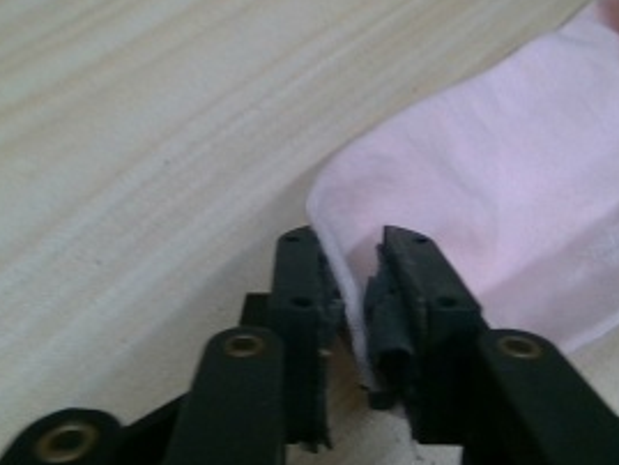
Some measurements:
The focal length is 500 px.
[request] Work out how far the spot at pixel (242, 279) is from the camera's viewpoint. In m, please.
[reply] ~0.116 m
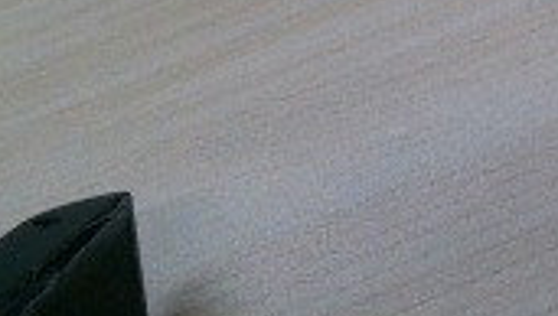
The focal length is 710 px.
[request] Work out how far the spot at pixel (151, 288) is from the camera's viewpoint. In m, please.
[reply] ~0.108 m
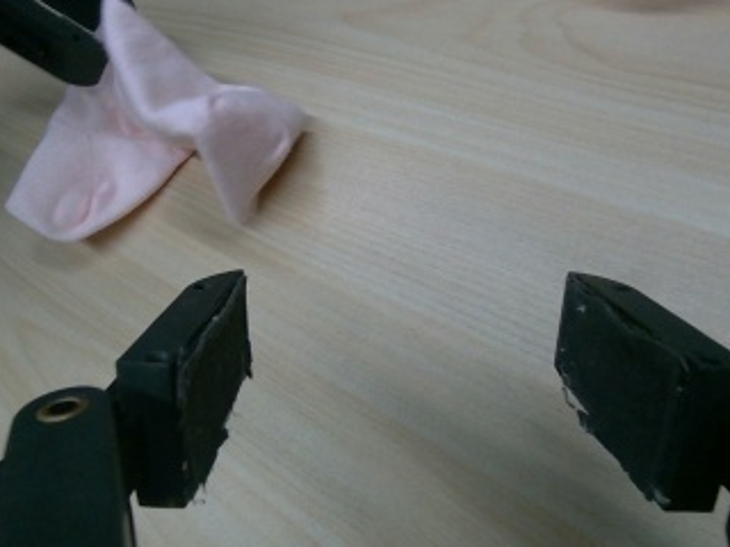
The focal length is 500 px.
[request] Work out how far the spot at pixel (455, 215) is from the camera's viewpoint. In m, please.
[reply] ~0.153 m
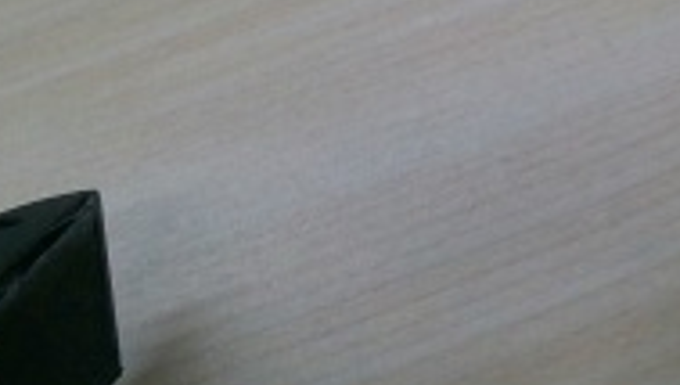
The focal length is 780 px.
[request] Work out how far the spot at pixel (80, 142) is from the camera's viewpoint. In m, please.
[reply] ~0.122 m
